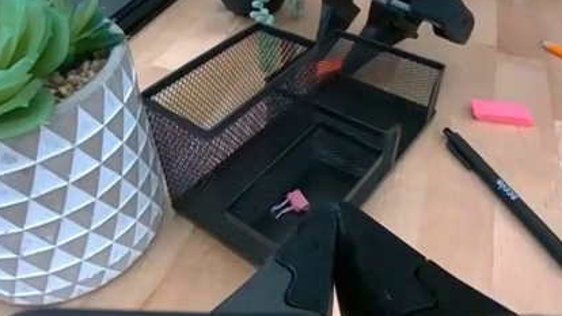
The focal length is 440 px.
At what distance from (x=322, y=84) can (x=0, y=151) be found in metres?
0.284

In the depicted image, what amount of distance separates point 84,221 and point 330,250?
0.587ft

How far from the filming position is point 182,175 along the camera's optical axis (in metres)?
0.264

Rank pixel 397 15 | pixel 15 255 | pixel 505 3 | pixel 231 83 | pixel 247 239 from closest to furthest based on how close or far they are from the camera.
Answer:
pixel 15 255, pixel 247 239, pixel 231 83, pixel 397 15, pixel 505 3

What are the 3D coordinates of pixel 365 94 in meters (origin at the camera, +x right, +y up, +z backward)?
(0.076, 0.058, -0.395)

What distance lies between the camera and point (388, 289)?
64 millimetres

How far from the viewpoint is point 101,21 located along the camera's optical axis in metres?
0.241

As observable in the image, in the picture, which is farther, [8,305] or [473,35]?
[473,35]

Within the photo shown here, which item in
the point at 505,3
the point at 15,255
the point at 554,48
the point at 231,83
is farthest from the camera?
the point at 505,3

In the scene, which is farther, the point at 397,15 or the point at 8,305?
the point at 397,15

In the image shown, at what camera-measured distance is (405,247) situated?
7.9 cm

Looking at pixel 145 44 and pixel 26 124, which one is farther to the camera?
pixel 145 44

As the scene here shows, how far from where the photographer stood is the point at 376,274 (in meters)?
0.069

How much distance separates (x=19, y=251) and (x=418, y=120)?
29.5 centimetres

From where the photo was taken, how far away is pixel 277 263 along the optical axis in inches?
2.82

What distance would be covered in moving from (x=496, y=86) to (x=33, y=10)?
379 mm

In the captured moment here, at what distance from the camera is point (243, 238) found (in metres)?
0.256

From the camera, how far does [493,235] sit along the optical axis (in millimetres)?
285

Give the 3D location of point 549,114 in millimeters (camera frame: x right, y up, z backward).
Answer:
(231, 38, -376)

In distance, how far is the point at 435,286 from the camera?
2.52 inches

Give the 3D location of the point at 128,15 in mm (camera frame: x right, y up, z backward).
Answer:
(-174, 162, -494)

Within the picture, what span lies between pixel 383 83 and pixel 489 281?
190mm

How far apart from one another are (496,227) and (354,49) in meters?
0.185
